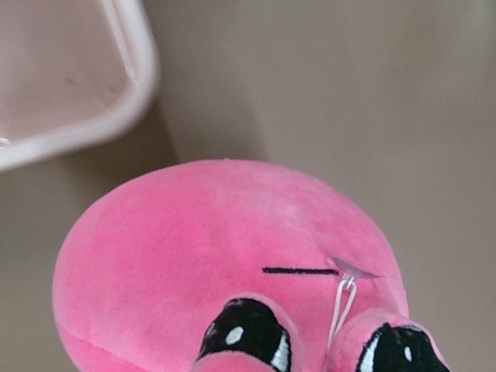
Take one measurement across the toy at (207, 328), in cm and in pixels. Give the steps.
Actual size ≈ 16.6 cm
Opposite edges: (66, 349), (406, 300)
Size in pixels = sqrt((406 - 66)^2 + (349 - 300)^2) = 344 px
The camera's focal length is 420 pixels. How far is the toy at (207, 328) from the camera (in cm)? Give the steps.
Depth = focal length * actual size / size in pixels = 420 * 16.6 / 344 = 20.3 cm
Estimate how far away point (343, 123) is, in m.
0.488
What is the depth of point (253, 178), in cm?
21.2
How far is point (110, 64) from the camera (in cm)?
43.2
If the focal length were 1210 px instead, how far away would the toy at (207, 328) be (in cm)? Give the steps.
Depth = focal length * actual size / size in pixels = 1210 * 16.6 / 344 = 58.4 cm
